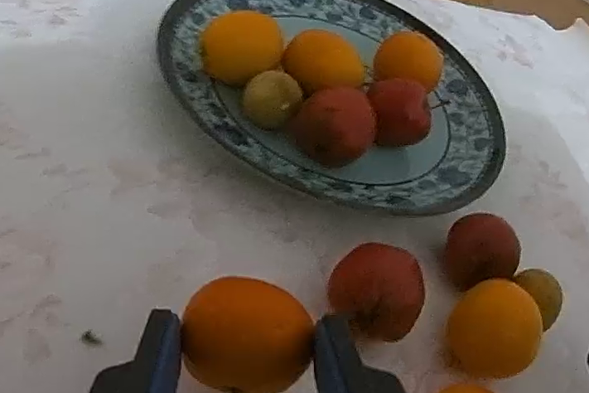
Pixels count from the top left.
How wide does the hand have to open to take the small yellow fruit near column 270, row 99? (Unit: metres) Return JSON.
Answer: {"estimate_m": 0.022}
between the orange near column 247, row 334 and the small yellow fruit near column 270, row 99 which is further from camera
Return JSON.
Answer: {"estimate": "small yellow fruit"}
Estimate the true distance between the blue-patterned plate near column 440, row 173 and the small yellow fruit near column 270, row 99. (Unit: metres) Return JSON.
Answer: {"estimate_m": 0.084}
